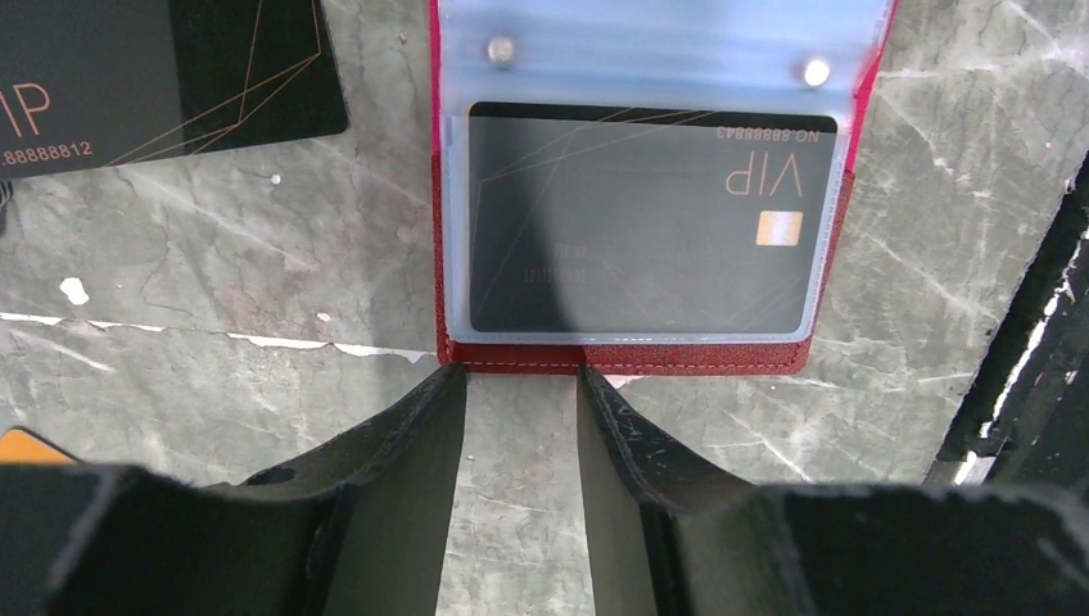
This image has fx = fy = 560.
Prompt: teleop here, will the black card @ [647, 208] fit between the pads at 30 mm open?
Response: No.

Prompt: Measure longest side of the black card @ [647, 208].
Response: Approximately 85 mm.

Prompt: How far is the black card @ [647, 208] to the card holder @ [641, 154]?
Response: Approximately 13 mm.

